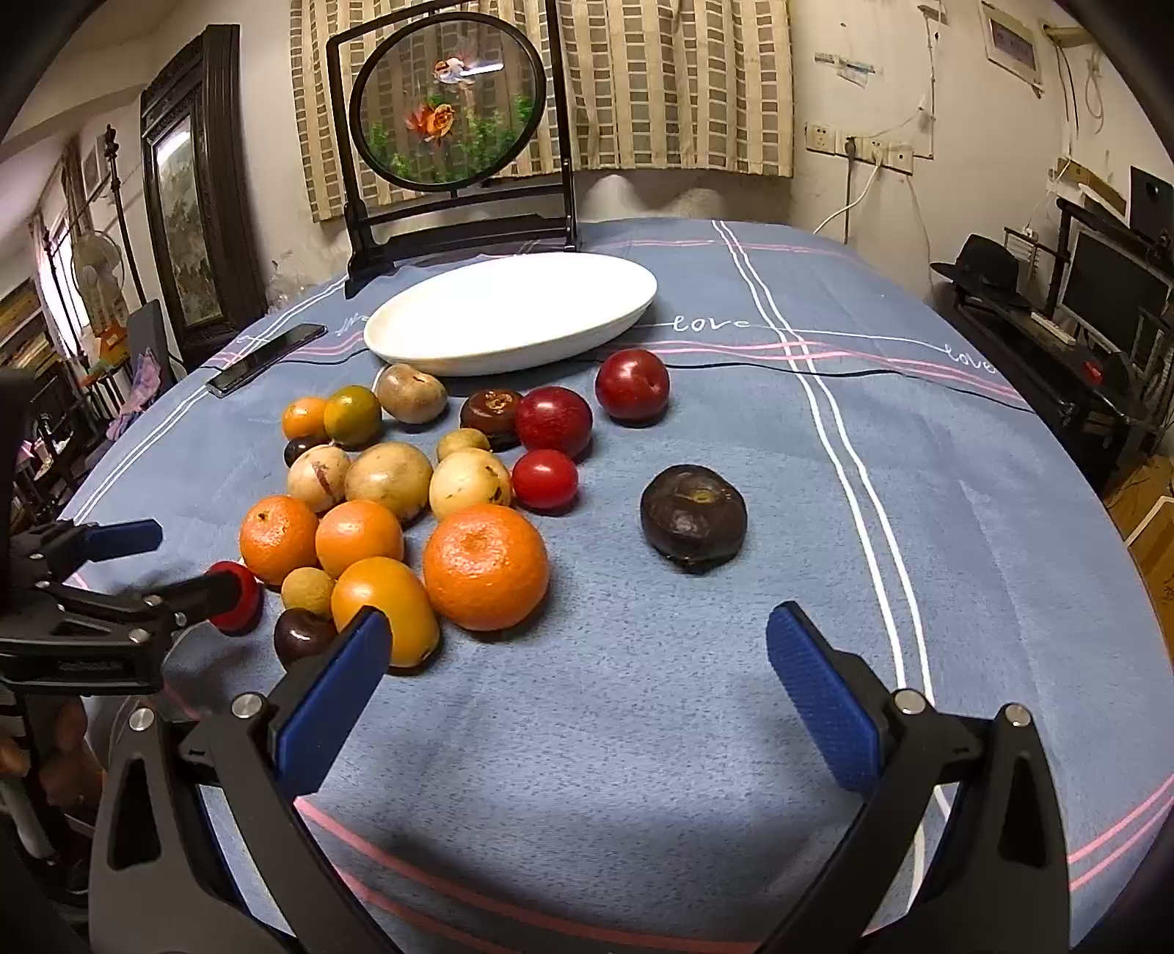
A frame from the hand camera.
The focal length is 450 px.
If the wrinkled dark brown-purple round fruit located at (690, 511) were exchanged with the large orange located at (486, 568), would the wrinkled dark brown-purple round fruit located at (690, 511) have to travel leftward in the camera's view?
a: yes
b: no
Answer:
a
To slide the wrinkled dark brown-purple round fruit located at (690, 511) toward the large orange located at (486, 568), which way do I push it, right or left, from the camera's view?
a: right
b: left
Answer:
b
